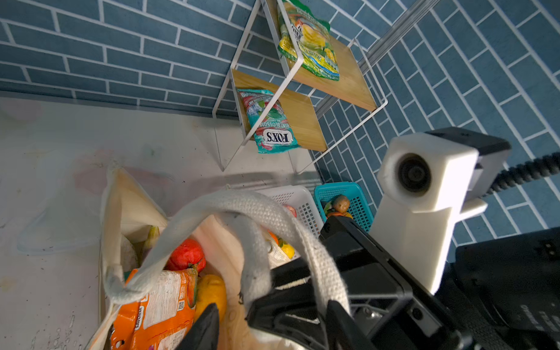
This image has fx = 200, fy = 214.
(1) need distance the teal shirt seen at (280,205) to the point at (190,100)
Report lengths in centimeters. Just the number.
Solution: Not in frame.
(2) Point to a red fruit, then give the depth in centimeters.
Solution: (187,255), 34.9 cm
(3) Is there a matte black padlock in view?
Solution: No.
